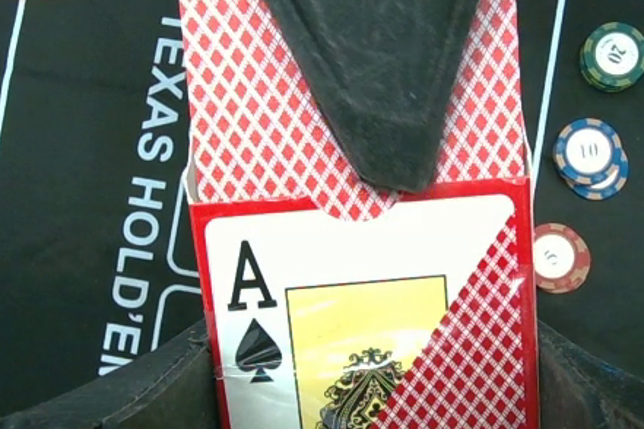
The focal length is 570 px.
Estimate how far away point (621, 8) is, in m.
0.359
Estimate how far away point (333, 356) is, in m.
0.110
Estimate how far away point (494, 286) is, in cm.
11.1
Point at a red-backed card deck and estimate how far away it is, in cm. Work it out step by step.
Location: (371, 312)
Opposite edges: (201, 282), (530, 268)
Size in pixels = sqrt((530 - 201)^2 + (282 - 268)^2) = 329 px
Actual size: about 6.3 cm
Depth = focal length * actual size / size in pixels = 570 * 6.3 / 329 = 10.9 cm
